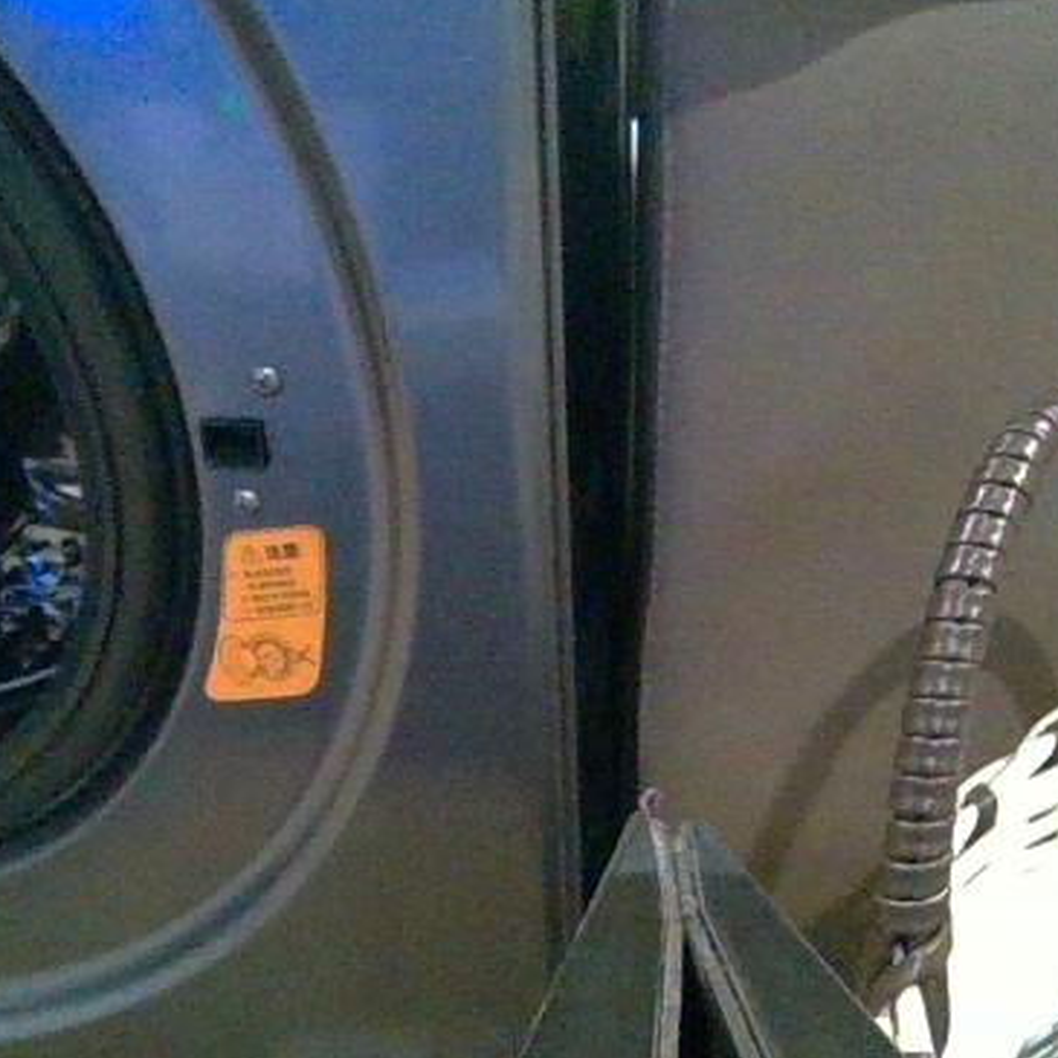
Could you tell me whether the yellow sticker near <273, 572> would fit into a gap 2in wide?
yes
How far into the scene is the yellow sticker near <273, 572>, counting from the camera? Measure in inches.
13.3
